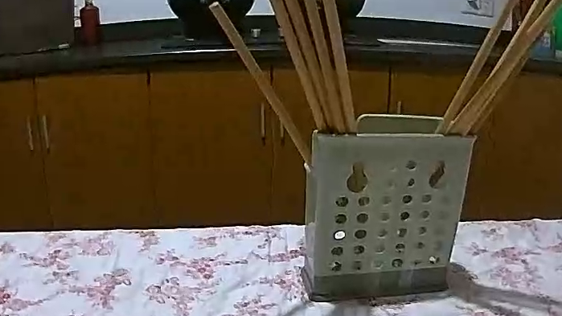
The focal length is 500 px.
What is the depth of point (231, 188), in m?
1.595
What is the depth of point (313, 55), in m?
0.303
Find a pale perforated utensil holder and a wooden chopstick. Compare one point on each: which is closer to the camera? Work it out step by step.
Pale perforated utensil holder: pixel (387, 188), depth ≈ 36.8 cm
Wooden chopstick: pixel (306, 80), depth ≈ 31.9 cm
Depths: 31.9 < 36.8
Answer: wooden chopstick
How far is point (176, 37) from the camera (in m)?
1.783
